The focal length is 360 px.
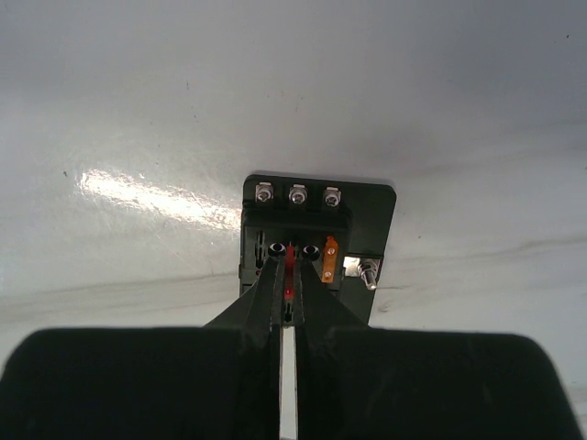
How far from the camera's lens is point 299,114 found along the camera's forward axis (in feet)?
0.503

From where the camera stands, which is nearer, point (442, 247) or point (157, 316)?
point (442, 247)

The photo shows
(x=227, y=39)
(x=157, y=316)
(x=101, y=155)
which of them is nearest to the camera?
(x=227, y=39)

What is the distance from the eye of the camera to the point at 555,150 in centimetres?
16.0

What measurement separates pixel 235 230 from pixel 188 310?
0.194ft

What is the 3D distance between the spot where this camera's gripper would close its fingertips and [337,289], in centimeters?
4.1

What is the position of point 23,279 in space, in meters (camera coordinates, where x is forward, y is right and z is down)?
(0.193, -0.148, 0.031)

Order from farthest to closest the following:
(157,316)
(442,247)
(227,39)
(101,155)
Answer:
(157,316), (442,247), (101,155), (227,39)

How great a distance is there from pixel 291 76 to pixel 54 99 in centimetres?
10.1

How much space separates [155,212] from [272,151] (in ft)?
0.214

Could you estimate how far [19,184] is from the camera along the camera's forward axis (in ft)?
0.552

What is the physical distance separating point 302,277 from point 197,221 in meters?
0.081

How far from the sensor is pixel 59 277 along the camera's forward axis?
0.630 feet

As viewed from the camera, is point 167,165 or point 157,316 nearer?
point 167,165

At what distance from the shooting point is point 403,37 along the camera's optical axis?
14.0 centimetres

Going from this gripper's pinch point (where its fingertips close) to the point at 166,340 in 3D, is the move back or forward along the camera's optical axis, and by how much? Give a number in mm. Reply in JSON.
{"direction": "back", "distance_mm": 116}

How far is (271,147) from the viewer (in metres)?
0.160

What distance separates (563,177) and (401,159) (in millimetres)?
78

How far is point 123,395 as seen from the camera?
30 mm

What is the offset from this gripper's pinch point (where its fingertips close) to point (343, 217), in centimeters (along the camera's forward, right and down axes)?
(1.6, 2.7, -2.0)

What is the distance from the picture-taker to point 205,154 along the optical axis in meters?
0.162

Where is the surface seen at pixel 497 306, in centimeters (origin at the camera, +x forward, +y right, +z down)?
(20.1, 11.3, 4.7)

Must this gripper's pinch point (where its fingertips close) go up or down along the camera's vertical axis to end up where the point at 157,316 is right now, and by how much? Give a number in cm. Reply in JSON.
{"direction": "down", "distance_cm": 3.6}

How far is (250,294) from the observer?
3.95 inches

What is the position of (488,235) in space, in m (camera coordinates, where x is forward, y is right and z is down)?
(0.180, 0.097, 0.006)

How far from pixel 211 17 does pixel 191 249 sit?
10.6 cm

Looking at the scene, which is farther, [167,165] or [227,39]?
[167,165]
